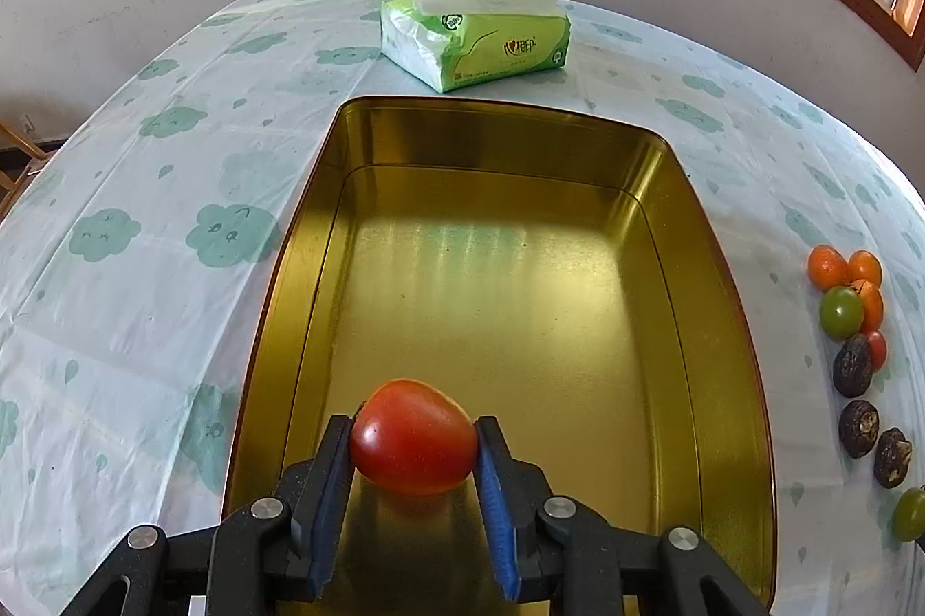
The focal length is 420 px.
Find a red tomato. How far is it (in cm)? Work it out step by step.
Location: (415, 443)
Endpoints: (358, 413), (471, 469)
Size in the image = √((471 - 358)² + (469 - 413)²) = 126 px
True size ≈ 3.5 cm
Depth = focal length · true size / size in the image = 420 · 3.5 / 126 = 11.7 cm
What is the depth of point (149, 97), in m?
0.31
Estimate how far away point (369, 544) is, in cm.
14.0
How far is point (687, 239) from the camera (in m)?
0.17
